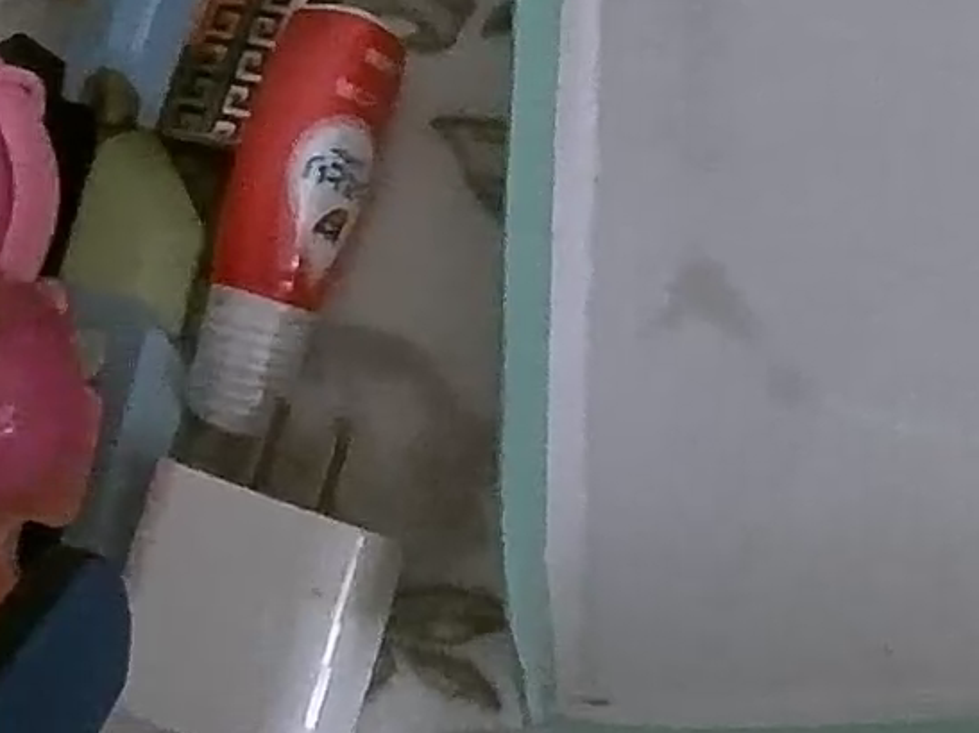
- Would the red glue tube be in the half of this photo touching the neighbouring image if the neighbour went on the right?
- No
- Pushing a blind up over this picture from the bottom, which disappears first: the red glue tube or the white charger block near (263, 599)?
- The white charger block
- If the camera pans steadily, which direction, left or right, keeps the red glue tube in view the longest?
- Left
